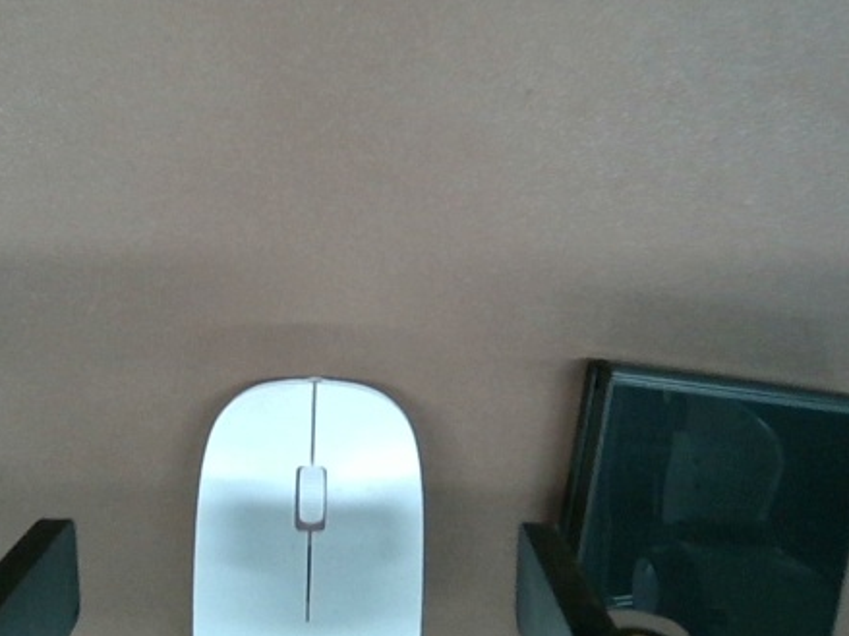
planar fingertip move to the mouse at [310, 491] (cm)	0.2 right / 1.0 up
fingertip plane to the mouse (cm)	1.8
